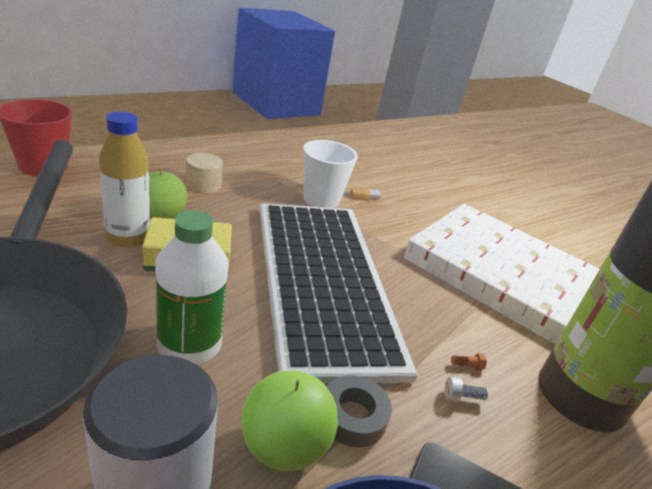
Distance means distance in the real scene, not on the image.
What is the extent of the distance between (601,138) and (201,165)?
3.429 ft

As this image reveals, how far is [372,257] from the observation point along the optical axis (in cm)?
65.5

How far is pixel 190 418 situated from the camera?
0.289 metres

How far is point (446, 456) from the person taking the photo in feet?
1.374

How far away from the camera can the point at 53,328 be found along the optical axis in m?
0.463

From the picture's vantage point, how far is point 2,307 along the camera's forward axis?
47.3cm

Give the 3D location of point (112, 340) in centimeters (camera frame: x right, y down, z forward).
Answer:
(-17.8, 8.0, 42.6)

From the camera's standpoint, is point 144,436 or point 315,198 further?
point 315,198

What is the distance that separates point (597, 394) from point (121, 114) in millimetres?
534

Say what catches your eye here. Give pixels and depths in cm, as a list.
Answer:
- book (504, 269): 63.2 cm
- cup (34, 136): 63.8 cm

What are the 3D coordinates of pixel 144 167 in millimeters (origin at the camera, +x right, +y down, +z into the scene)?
(-194, -83, 548)

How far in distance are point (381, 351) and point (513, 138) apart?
0.831 metres

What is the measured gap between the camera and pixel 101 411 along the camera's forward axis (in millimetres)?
283

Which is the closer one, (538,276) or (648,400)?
(648,400)

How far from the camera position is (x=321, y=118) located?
283.6 cm

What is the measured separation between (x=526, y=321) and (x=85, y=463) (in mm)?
464

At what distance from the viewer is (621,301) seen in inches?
16.62

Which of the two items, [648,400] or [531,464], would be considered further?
[648,400]
